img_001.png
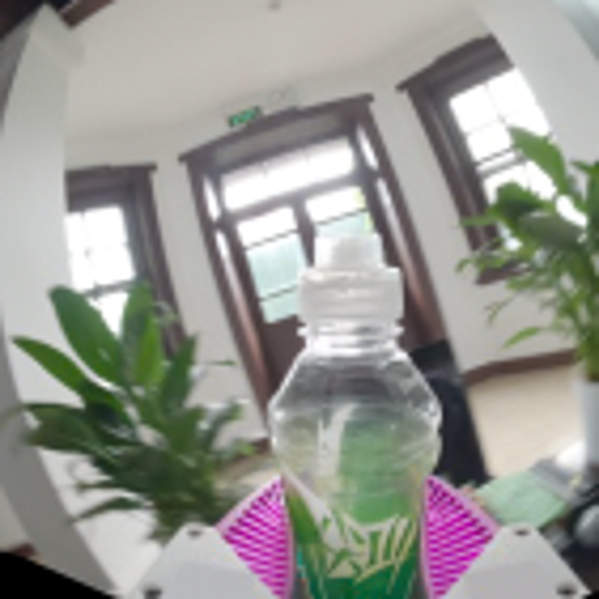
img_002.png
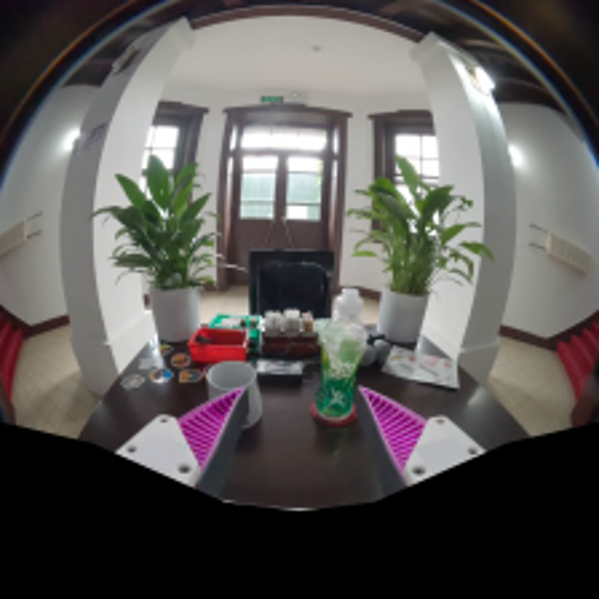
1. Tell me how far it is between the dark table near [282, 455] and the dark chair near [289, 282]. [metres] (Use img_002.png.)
Approx. 0.85 meters.
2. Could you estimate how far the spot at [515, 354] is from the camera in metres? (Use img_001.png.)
Approx. 2.98 meters.
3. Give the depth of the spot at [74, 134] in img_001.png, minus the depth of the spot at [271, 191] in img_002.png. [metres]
-0.86 meters.
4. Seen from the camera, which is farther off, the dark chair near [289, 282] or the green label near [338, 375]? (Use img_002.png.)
The dark chair.
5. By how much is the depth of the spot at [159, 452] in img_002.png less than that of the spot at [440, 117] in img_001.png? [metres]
3.05 meters.
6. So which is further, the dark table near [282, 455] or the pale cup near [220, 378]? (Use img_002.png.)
The pale cup.
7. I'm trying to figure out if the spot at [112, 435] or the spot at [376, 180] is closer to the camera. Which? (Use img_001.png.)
The spot at [112, 435].
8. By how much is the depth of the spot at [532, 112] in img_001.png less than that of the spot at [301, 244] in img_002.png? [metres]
1.36 meters.
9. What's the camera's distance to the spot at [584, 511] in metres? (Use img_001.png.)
Approx. 0.29 meters.
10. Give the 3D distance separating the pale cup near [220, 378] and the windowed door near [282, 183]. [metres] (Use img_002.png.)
Approx. 3.59 meters.
